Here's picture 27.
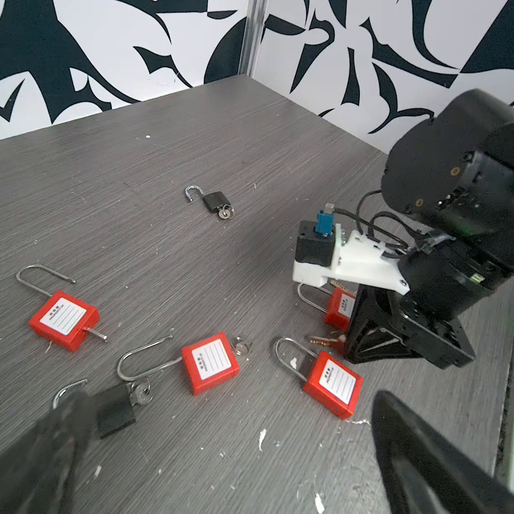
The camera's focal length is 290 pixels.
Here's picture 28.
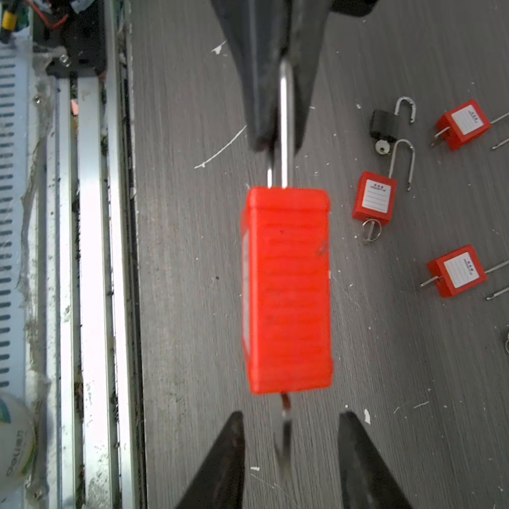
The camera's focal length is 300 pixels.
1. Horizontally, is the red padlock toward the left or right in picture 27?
Left
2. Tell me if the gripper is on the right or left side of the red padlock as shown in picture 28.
Left
